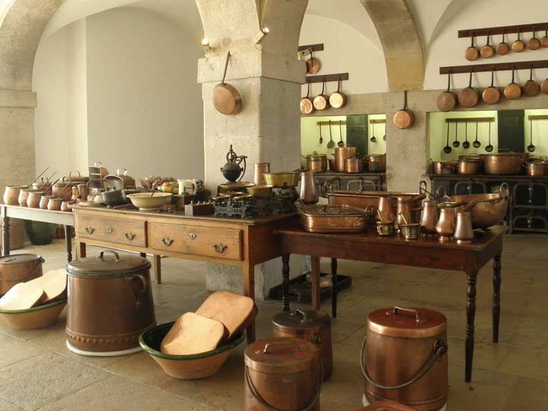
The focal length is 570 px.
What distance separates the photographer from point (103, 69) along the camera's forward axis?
926cm

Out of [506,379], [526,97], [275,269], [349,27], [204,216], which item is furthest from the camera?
[349,27]

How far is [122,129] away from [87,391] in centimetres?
702

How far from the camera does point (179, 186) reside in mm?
4747

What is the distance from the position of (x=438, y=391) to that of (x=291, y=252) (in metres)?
1.34

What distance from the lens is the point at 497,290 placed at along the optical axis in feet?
12.1

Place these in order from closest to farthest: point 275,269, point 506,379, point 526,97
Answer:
1. point 506,379
2. point 275,269
3. point 526,97

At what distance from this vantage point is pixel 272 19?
16.3 ft

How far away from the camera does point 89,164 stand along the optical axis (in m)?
9.07

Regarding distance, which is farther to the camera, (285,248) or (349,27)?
(349,27)

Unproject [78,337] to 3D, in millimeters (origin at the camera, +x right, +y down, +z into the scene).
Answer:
(-1299, 875, 3808)

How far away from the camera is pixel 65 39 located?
30.1ft

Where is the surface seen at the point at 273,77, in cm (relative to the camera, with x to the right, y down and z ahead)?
(0, -113, 499)

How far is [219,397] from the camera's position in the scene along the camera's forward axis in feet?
10.2

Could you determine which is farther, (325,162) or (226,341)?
(325,162)

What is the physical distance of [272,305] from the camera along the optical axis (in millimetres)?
4908

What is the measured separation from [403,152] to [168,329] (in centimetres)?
676

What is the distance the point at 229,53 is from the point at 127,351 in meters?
2.67

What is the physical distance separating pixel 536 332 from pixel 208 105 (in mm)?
3306

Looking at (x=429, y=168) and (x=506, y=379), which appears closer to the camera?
(x=506, y=379)

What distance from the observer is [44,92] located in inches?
352

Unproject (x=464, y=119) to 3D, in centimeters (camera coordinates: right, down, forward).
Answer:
(335, -150, 989)

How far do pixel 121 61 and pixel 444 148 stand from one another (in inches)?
228
